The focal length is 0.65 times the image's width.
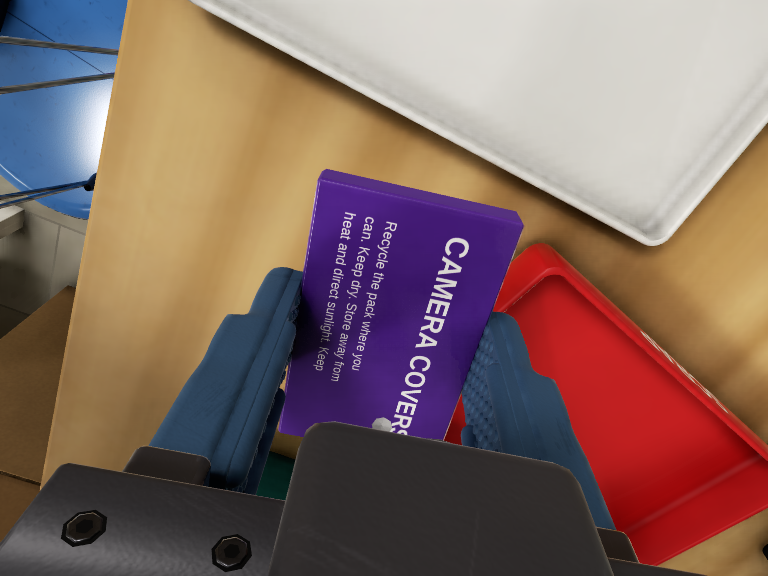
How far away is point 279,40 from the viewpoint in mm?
185

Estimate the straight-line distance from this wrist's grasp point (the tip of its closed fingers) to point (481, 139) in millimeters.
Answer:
100

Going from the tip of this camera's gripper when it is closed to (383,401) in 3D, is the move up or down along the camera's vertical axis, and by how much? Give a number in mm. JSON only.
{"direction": "down", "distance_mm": 24}

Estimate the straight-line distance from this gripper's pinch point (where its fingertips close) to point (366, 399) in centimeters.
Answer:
2.4

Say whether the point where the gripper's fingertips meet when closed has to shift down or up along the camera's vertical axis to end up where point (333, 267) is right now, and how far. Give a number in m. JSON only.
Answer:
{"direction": "up", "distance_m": 0.018}

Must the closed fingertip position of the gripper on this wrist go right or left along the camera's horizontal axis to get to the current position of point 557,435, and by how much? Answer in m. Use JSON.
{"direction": "right", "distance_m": 0.037}

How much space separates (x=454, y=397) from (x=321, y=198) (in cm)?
7.5

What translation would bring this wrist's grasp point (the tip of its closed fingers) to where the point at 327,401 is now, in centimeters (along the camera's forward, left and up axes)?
(0.4, 1.9, -2.4)

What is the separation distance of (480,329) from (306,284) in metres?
0.052

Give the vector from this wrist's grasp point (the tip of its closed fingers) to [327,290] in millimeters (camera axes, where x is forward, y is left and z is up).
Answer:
(-16, 17, 12)

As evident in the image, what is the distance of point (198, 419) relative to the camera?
0.298 feet

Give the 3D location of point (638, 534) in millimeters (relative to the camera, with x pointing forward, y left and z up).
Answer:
(317, -160, -155)

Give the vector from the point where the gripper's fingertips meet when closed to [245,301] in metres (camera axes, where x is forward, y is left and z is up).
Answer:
(0.099, 0.071, 0.006)

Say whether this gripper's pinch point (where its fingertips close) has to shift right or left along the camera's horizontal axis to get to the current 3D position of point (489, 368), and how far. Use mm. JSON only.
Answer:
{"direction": "right", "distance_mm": 26}

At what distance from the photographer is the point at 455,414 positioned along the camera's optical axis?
28.4 cm

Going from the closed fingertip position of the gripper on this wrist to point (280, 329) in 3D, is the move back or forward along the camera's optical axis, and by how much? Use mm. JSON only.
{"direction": "back", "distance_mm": 37}

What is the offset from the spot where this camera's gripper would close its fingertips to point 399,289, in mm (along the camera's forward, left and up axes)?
(-17, -4, 12)

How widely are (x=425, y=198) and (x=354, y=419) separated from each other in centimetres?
7.7

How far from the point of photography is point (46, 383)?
3.354 ft

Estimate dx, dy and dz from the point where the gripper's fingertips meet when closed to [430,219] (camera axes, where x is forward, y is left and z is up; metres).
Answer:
(-0.027, -0.011, 0.030)
